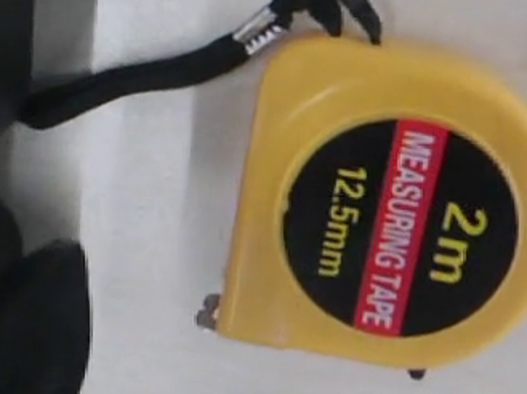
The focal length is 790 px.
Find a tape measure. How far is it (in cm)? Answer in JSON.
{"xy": [399, 205], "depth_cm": 13.5}
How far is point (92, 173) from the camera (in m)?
0.160
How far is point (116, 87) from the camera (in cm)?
15.2
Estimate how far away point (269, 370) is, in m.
0.169
